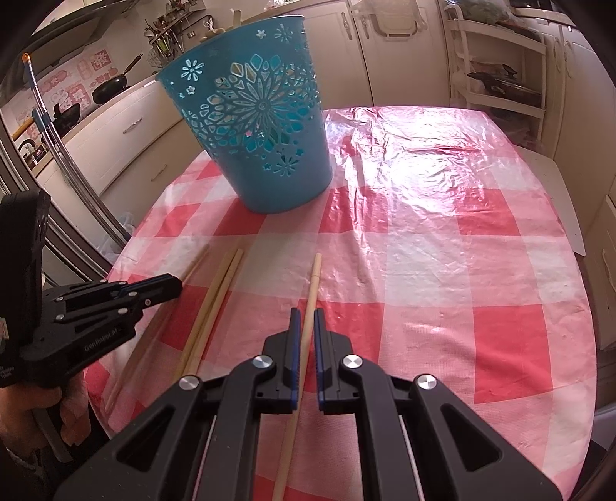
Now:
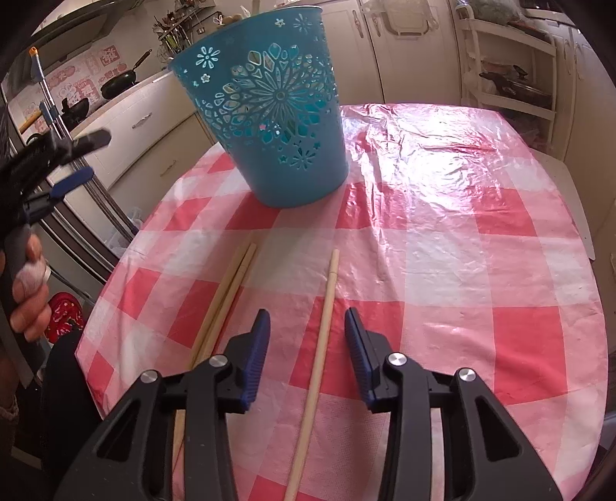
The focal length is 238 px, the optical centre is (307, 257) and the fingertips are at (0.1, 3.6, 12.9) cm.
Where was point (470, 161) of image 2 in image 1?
[454, 163]
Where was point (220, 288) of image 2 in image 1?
[209, 292]
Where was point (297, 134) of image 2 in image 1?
[279, 142]
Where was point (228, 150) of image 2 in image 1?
[214, 159]
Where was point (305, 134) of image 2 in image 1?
[287, 142]
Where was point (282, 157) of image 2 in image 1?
[265, 164]
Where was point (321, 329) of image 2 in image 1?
[303, 331]
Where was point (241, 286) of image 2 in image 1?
[229, 290]
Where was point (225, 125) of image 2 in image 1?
[210, 135]
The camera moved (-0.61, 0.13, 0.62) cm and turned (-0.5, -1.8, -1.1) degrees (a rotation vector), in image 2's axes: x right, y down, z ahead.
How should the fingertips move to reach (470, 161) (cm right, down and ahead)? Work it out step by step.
Same point in image 1: (454, 163)
Lens distortion: too large to triangulate
Estimated depth: about 17.9 cm
Right of the camera: about 16.1 cm
Down from the camera: about -9.5 cm
From the fingertips = (right, down, depth) - fingertips = (16.1, -9.5, 17.9) - (0.1, 3.6, 12.9) = (16.0, -13.1, 5.0) cm
Is that point where the fingertips would close? no
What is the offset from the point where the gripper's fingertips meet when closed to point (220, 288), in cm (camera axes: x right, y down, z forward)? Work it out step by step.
Same point in image 1: (209, 292)
Lens distortion: small
Corrected for the turn = (209, 292) rotated by (0.5, 1.8, 1.1) degrees = (217, 288)
Shift in x = 217 - 220 = -3 px, too small to triangulate
Estimated depth: about 17.1 cm
Right of the camera: about -6.6 cm
Down from the camera: about 2.3 cm
From the fingertips = (right, down, depth) - fingertips = (-6.6, 2.3, 17.1) - (0.1, 3.6, 12.9) = (-6.7, -1.3, 4.2) cm
Is that point where the fingertips would close? no
